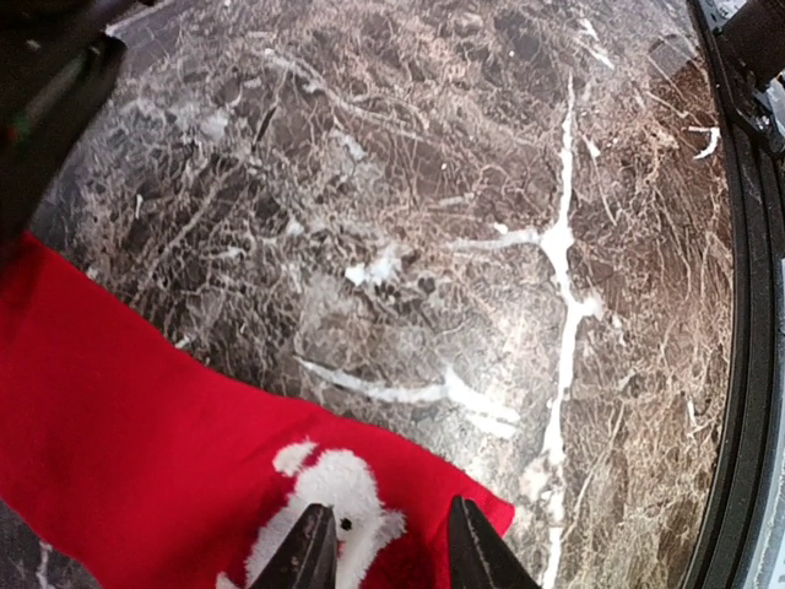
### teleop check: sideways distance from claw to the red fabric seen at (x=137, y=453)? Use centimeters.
Left: 6.9 centimeters.

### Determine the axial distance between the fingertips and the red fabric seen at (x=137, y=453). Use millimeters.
9 millimeters.

